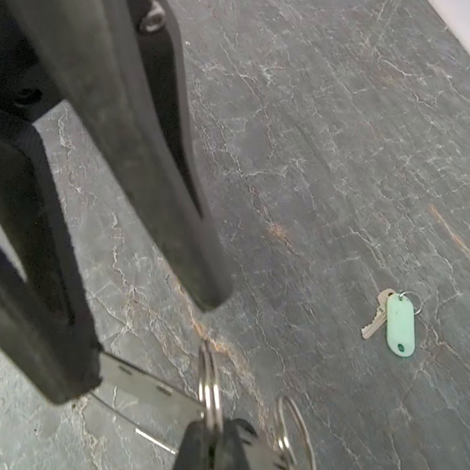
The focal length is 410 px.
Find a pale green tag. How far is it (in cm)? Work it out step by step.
Pixel: (400, 310)
Endpoints: (399, 295), (401, 356)
Apparent size = √((401 - 399)² + (356 - 295)²) = 61 px
Physical size ≈ 4.7 cm
Distance = focal length × physical size / apparent size = 410 × 4.7 / 61 = 31.6 cm
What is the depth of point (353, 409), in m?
0.30
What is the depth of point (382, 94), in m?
0.50
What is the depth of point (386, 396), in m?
0.30
